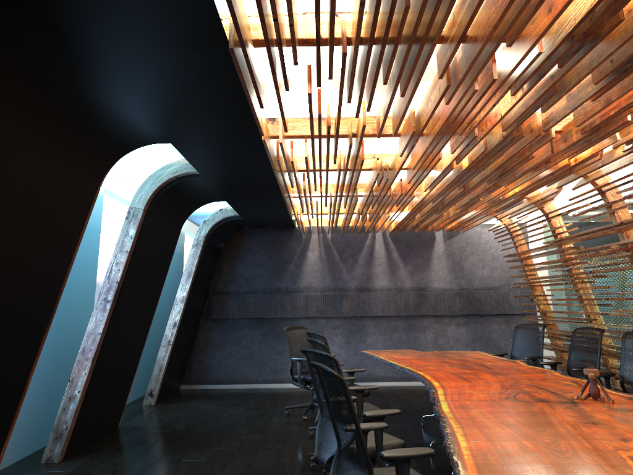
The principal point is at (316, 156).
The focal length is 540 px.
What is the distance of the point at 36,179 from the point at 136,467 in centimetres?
329

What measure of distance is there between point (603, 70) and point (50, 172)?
13.0ft

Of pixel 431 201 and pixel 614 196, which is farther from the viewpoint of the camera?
pixel 431 201

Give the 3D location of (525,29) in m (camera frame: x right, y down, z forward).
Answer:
(1.18, -0.71, 3.07)

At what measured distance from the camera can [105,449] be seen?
6128 millimetres

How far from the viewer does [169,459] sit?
5700 millimetres

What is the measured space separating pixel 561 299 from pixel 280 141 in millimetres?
5401

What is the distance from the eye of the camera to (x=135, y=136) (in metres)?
4.80

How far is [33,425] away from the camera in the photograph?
6.04m

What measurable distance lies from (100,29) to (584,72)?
2.90 m

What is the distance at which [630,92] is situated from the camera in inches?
152

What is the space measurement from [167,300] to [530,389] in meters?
8.40

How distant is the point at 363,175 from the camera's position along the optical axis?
29.1 feet

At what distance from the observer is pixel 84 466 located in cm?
551

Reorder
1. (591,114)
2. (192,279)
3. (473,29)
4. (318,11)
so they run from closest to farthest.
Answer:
(318,11), (473,29), (591,114), (192,279)

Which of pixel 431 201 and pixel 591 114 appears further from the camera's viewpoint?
pixel 431 201

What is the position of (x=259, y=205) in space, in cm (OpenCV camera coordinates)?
(-88, 75, 834)

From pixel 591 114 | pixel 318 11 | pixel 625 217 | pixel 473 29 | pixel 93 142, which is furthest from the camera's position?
pixel 625 217

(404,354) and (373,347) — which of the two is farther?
(373,347)

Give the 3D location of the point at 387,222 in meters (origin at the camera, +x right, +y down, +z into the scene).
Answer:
(1.33, 1.23, 10.08)

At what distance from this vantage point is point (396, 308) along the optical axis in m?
10.7

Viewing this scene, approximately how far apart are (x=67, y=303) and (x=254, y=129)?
158 inches

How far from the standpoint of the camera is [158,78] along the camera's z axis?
12.0 ft
